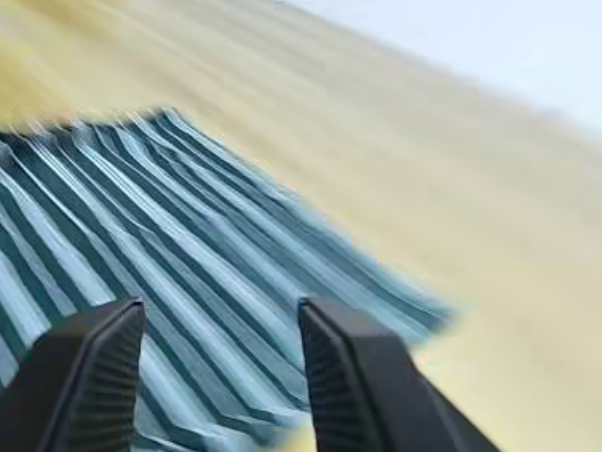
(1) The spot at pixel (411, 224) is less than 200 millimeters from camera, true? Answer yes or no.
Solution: no
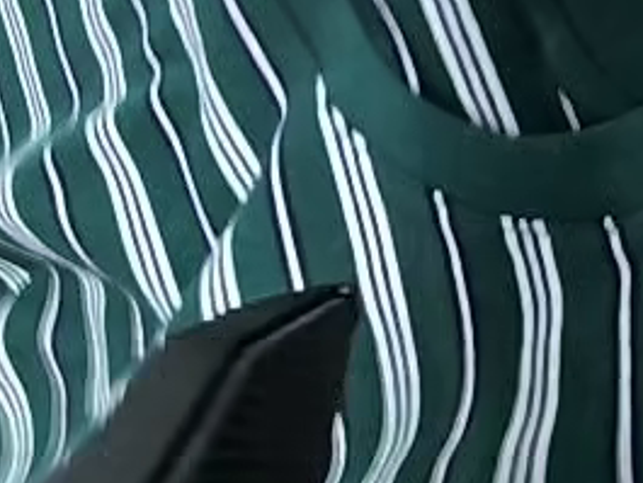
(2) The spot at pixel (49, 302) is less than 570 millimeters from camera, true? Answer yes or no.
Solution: yes
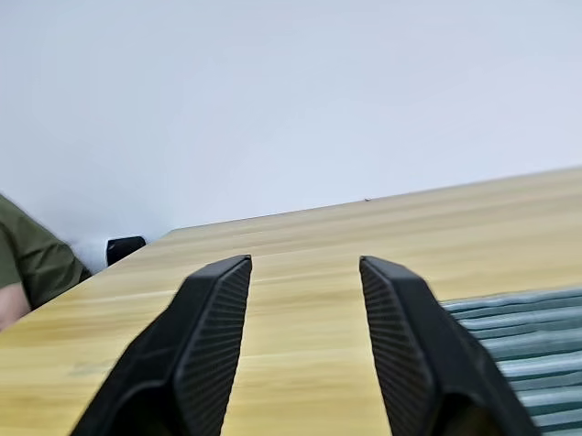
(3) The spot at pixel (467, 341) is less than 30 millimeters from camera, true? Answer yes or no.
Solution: no
